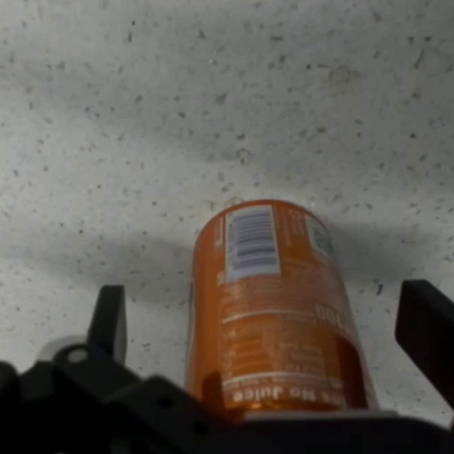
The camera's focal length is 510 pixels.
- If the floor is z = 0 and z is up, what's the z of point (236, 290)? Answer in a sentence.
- Point (236, 290) is 4.8 cm above the floor.
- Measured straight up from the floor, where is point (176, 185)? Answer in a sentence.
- Relative to the floor, the height of point (176, 185) is 0.0 cm.
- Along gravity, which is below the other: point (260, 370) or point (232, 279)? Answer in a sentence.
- Of point (260, 370) and point (232, 279), point (232, 279) is lower.
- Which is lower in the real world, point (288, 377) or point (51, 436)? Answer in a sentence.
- The one that's lower is point (288, 377).
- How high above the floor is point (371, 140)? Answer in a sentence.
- Relative to the floor, the height of point (371, 140) is 0.0 cm.
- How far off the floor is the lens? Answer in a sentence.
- The lens's height over the floor is 17.1 cm.
